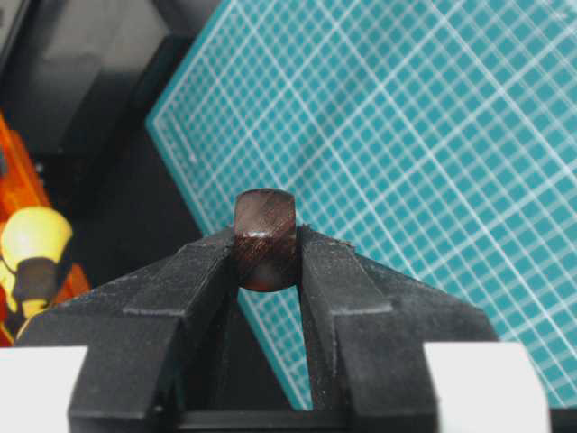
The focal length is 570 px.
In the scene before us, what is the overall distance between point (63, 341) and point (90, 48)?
539 mm

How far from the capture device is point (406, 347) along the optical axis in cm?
7.1

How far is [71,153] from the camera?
558mm

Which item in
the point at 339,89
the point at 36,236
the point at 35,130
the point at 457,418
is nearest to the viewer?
the point at 457,418

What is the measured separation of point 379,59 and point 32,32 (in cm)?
45.6

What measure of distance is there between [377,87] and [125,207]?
29.6cm

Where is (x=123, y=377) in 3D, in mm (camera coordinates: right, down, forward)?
(-18, 19, 67)

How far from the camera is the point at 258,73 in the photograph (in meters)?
0.403

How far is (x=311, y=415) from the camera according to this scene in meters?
0.072

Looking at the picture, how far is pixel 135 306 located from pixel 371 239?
275 millimetres

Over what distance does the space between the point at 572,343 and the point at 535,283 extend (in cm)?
3.2

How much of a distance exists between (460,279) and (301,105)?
5.98 inches

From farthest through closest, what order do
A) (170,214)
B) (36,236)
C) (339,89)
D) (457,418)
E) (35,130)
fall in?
(35,130) > (170,214) > (339,89) > (36,236) > (457,418)

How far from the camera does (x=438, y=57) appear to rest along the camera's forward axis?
308 millimetres

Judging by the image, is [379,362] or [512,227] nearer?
[379,362]

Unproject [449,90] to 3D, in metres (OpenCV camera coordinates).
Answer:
(0.091, -0.065, 0.305)

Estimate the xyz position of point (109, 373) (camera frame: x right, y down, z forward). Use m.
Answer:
(-0.020, 0.019, 0.067)

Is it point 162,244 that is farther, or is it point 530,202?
point 162,244

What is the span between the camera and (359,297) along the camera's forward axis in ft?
0.279

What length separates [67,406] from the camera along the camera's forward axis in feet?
0.207

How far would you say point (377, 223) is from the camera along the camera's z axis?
0.345 m

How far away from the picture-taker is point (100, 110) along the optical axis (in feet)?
1.687

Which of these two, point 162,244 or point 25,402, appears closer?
point 25,402
